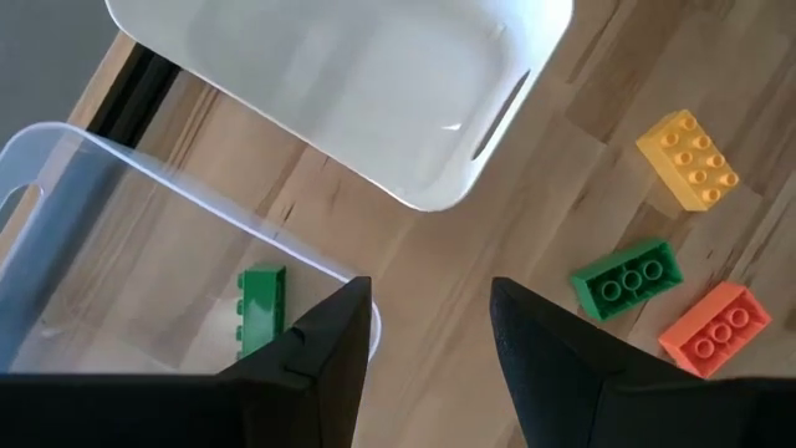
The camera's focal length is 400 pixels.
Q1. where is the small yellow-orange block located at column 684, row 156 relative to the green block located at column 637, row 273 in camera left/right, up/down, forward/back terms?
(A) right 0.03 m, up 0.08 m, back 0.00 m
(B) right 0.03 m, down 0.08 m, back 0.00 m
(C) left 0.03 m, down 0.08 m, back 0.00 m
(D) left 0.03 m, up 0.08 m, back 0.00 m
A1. A

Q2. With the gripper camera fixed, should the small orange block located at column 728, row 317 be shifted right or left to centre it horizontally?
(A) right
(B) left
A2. B

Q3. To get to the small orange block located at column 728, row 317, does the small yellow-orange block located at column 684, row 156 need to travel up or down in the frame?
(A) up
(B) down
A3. B

